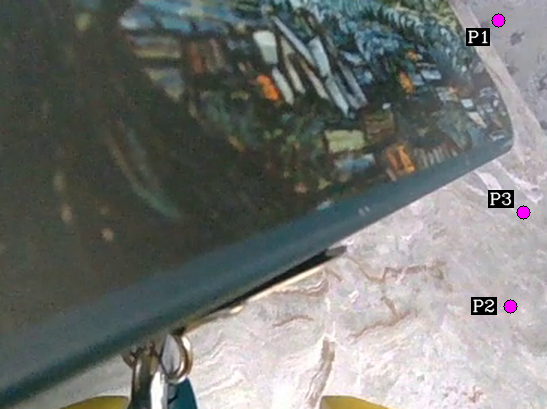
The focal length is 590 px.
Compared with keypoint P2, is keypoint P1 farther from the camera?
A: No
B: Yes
B
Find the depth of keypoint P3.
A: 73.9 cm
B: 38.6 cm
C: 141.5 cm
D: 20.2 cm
B
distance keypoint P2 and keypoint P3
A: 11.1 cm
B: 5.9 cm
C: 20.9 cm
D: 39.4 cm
A
